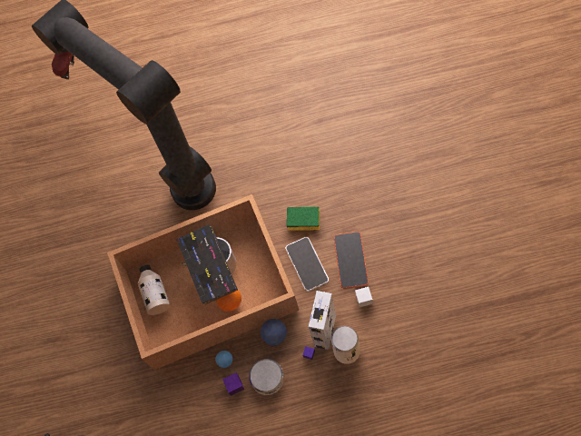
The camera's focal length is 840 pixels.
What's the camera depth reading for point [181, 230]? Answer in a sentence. Seen from the camera, point [181, 230] lies at a depth of 2.18 meters.
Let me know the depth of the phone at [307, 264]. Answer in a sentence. Seen from the camera, the phone at [307, 264] lies at a depth of 2.20 meters.
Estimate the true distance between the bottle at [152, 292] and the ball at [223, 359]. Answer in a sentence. From the bottle at [152, 292] to the ball at [223, 359] it is 0.26 meters.
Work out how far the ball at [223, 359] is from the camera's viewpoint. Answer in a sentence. The range from the camera to the ball at [223, 359] is 2.09 meters.
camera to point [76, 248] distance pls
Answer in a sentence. In this image, the depth of point [76, 248] is roughly 2.30 meters.
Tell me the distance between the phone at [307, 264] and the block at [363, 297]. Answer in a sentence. The distance separating the phone at [307, 264] and the block at [363, 297] is roughly 0.18 meters.
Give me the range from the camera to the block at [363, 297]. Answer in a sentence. The estimated depth of the block at [363, 297] from the camera is 2.12 meters.
